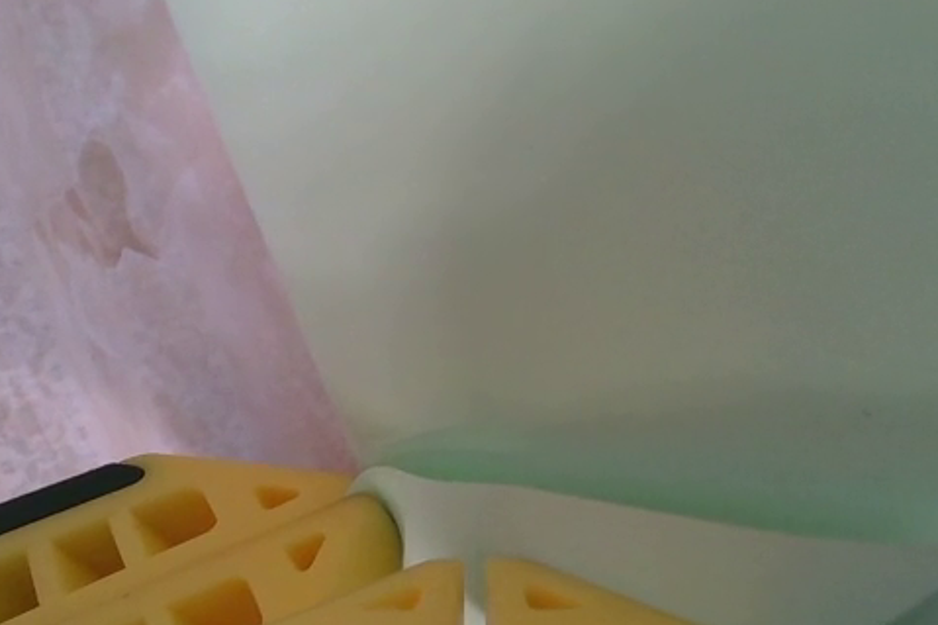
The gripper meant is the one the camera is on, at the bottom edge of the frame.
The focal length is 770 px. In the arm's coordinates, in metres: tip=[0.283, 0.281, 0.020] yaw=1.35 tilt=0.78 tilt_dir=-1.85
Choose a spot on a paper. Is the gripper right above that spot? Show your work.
Paper: at (668, 179)
Where the gripper would land: (509, 570)
Offset right in the image ≈ 0.016 m
Offset up in the image ≈ 0.053 m
Image right, in the arm's axes = (cos(yaw), sin(yaw)) = (cos(1.35), sin(1.35)) = (0.219, 0.976)
Image up, in the arm's axes = (-sin(yaw), cos(yaw)) = (-0.976, 0.219)
Move = offset right × image right + offset up × image up = 0.016 × (0.219, 0.976) + 0.053 × (-0.976, 0.219) = (-0.048, 0.027) m
New position = tip + move = (0.283, 0.281) + (-0.048, 0.027) = (0.235, 0.308) m
Length of the move = √((-0.048)² + 0.027²) = 0.055 m
Lined up (within 0.02 m)? 0.055 ≥ 0.02, so no
